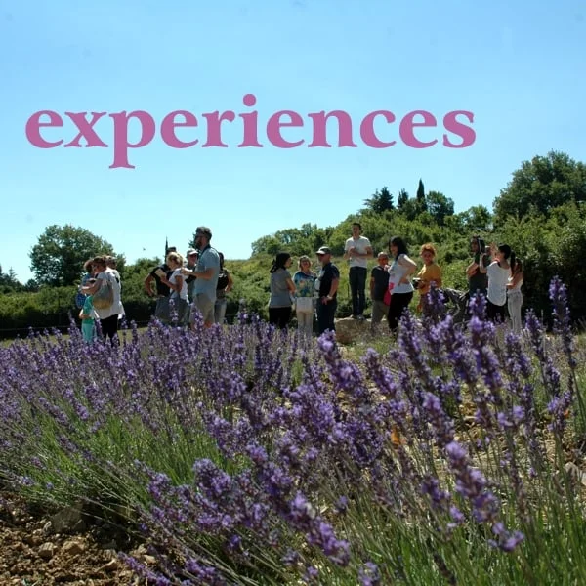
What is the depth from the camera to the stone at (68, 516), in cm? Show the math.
Edges: (50, 518), (82, 518)
Real size across the line of sight ≈ 15.3 cm
Apparent size = 82 - 50 = 32 px
Focal length ≈ 680 px
Distance from the camera = focal length × real size / apparent size = 680 × 15.3 / 32 = 325.1 cm
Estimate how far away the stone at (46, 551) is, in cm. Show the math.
Edges: (37, 550), (55, 550)
Real size across the line of sight ≈ 7.9 cm
Apparent size = 55 - 37 = 18 px
Distance from the camera = focal length × real size / apparent size = 680 × 7.9 / 18 = 298.4 cm
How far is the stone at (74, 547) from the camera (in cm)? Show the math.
Edges: (61, 547), (85, 548)
Real size across the line of sight ≈ 10.6 cm
Apparent size = √((85 - 61)² + (548 - 547)²) = 24 px
Distance from the camera = focal length × real size / apparent size = 680 × 10.6 / 24 = 300.3 cm
